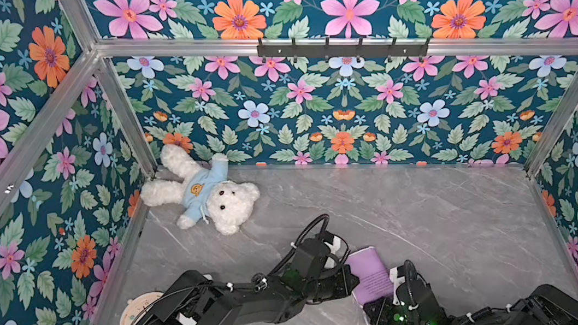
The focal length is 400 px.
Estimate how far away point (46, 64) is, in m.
0.82
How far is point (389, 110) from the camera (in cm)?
111.2
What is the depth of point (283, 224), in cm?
107.4
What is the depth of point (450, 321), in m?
0.74
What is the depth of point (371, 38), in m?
0.95
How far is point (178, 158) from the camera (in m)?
1.11
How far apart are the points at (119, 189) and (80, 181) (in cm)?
17.8
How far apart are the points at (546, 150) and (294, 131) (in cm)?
74.9
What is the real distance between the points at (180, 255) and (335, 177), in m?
0.49
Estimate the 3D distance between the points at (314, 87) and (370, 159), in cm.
30.6
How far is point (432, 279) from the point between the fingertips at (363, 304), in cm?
18.7
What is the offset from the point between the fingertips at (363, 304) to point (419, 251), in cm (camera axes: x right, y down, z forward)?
15.7, -11.2, 9.9
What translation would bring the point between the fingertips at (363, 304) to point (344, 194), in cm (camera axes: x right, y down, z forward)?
-3.0, -26.4, 22.9
